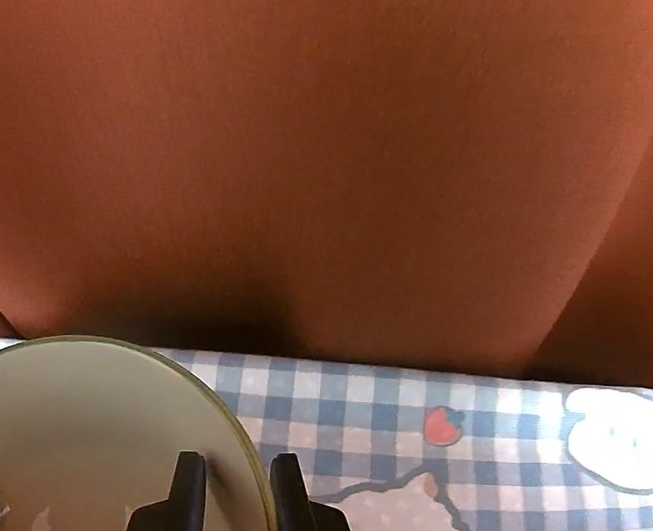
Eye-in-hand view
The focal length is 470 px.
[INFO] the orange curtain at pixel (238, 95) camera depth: 15.2 centimetres
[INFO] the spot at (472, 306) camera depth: 23.2 centimetres
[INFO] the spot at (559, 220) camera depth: 18.7 centimetres
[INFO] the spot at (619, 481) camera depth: 22.3 centimetres
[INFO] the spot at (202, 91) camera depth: 15.0 centimetres
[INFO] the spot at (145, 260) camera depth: 21.5 centimetres
